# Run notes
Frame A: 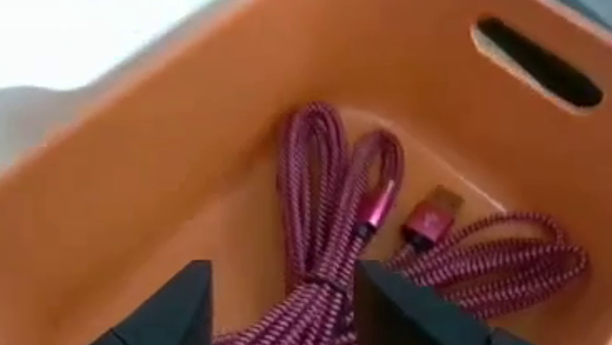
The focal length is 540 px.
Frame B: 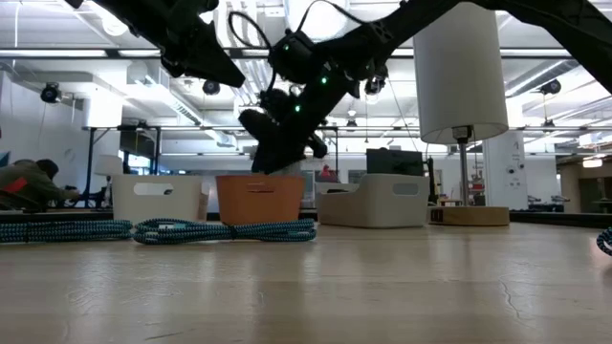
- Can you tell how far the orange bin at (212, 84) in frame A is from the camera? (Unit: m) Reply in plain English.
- The camera is 0.17 meters from the orange bin at (212, 84) in frame A.
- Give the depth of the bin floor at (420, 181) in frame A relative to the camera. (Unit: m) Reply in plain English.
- Maybe 0.23 meters.
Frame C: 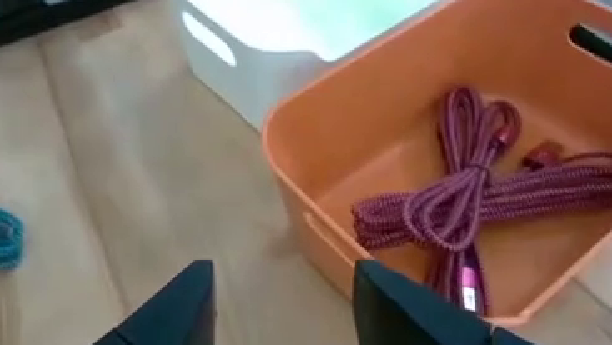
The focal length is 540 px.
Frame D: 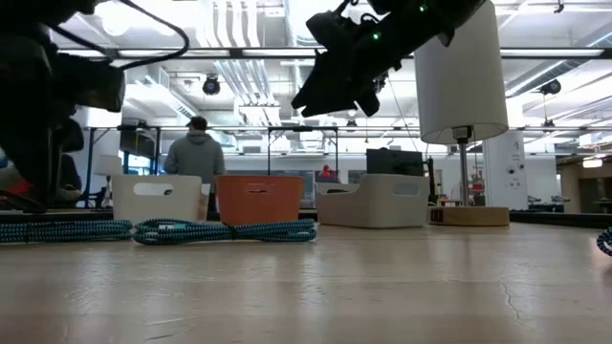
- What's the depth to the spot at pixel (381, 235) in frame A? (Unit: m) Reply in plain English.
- That's 0.21 meters.
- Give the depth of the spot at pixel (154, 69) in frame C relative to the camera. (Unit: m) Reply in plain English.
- Roughly 0.41 meters.
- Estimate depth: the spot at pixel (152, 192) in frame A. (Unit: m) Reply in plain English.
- Maybe 0.18 meters.
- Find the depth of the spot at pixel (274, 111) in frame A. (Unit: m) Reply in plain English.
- The camera is 0.21 meters from the spot at pixel (274, 111) in frame A.
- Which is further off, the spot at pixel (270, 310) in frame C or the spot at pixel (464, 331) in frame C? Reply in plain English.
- Farther: the spot at pixel (270, 310) in frame C
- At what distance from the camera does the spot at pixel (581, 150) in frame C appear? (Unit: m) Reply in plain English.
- Looks like 0.34 meters.
